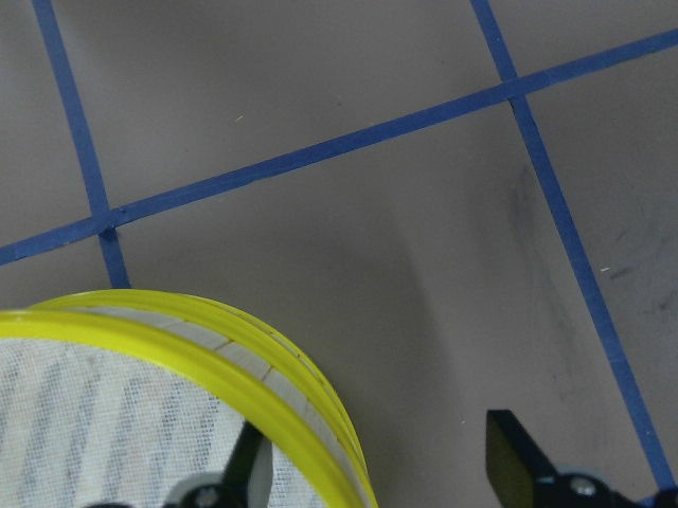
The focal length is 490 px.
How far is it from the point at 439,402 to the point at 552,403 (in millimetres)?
61

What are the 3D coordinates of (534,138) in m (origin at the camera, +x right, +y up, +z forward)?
(0.107, 0.064, 0.278)

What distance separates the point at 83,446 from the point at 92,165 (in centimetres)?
14.7

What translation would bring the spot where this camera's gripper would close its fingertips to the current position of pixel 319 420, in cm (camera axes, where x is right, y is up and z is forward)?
(-2.0, 0.2, 0.8)

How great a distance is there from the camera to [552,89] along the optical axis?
0.282 m

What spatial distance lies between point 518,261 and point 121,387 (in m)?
0.208

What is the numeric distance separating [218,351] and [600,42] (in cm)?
27.5

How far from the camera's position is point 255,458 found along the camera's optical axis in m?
0.125

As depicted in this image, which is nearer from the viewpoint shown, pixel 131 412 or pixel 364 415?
pixel 131 412

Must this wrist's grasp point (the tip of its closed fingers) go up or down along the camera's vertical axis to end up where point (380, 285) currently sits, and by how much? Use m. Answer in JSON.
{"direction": "up", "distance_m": 0.041}

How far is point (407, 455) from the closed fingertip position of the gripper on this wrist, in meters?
0.111

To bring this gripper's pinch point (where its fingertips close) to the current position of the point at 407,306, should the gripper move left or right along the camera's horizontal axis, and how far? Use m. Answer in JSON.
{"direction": "right", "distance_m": 0.023}

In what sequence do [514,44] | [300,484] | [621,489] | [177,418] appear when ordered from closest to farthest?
[300,484]
[177,418]
[621,489]
[514,44]

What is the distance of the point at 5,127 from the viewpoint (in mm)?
272

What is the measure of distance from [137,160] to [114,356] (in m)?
0.116

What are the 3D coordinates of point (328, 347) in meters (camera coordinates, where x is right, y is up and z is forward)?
(-0.009, -0.052, 0.263)

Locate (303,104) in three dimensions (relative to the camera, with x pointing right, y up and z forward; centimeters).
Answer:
(-2.4, 8.3, 27.7)

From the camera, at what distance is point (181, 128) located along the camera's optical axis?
0.899 feet

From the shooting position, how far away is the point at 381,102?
10.97 inches

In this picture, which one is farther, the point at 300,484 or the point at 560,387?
the point at 560,387

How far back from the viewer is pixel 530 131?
279 millimetres

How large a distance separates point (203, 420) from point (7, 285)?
0.144 meters

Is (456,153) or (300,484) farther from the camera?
(456,153)

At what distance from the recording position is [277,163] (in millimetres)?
273

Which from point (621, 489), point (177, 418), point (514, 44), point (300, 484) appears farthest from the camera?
point (514, 44)

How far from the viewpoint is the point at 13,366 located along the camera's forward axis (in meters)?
0.206

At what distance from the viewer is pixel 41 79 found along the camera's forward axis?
27.5 centimetres
